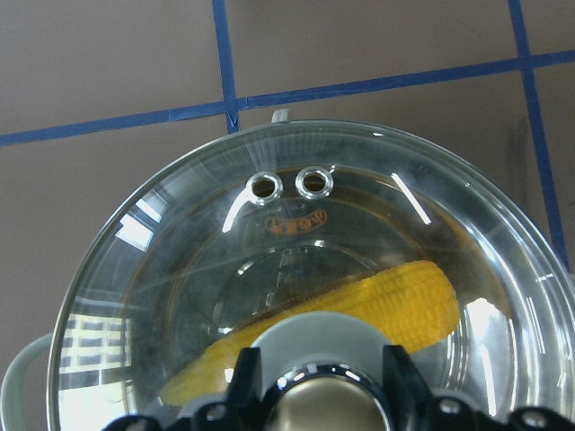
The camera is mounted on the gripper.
As for point (x=107, y=80) and point (x=393, y=291), the farther away is point (x=107, y=80).
As for point (x=378, y=173) and point (x=192, y=71), the farther away is point (x=192, y=71).
As for point (x=411, y=185) and point (x=396, y=15), the farther away is point (x=396, y=15).
